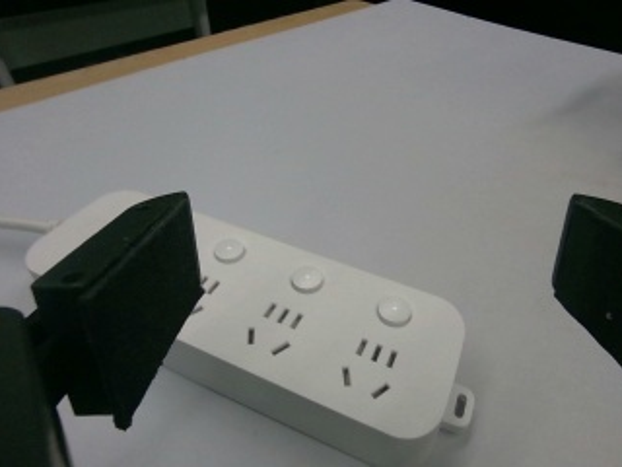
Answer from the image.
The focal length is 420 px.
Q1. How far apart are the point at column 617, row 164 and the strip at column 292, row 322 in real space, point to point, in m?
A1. ~0.306 meters.

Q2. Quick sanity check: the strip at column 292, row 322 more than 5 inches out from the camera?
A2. Yes.

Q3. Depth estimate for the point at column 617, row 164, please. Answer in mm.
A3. ~320 millimeters.

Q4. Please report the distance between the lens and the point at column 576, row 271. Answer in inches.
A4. ~3.4 inches.

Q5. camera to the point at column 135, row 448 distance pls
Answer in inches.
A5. ~6.8 inches.

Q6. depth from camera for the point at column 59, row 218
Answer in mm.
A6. ~280 millimeters.

